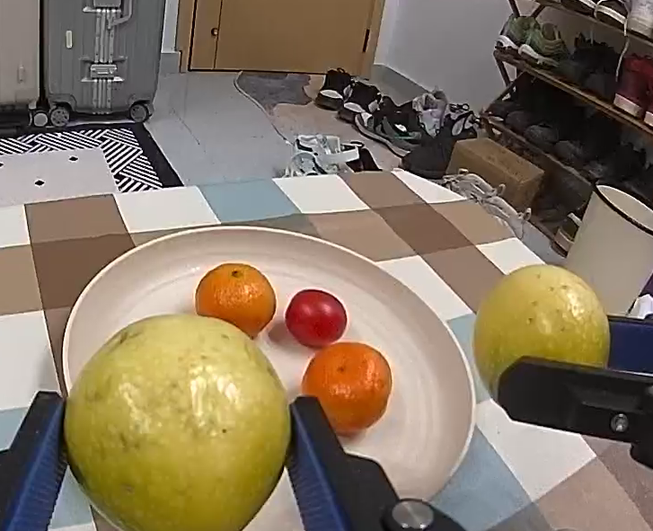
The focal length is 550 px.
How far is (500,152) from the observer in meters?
1.561

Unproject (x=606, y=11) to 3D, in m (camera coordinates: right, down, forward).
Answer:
(0.786, -0.638, 1.215)

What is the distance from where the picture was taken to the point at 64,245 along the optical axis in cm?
31.5

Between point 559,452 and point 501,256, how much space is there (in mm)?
193

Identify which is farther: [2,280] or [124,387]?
[2,280]

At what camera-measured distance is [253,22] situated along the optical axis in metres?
2.088

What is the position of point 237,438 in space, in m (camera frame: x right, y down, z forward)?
(-0.015, 0.032, 0.097)

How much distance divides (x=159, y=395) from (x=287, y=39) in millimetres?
2336

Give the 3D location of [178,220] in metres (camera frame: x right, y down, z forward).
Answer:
(-0.101, -0.031, 0.367)

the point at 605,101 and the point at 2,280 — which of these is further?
the point at 605,101

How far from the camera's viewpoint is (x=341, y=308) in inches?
11.41

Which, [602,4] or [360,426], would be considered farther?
[602,4]

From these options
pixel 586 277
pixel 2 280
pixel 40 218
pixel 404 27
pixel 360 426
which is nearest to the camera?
pixel 360 426

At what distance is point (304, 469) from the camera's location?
10.5 cm

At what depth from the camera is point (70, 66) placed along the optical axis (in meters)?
1.351

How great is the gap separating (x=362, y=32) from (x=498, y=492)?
2425mm

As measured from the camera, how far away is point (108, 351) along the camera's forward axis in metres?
0.103

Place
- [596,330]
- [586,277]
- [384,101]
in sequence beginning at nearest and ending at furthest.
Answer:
[596,330] → [586,277] → [384,101]

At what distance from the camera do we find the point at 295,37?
2222 millimetres

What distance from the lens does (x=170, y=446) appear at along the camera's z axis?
91 millimetres

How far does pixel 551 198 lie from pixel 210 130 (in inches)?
42.01

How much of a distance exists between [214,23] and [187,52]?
0.160 m

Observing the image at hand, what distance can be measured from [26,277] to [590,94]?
151.4 centimetres
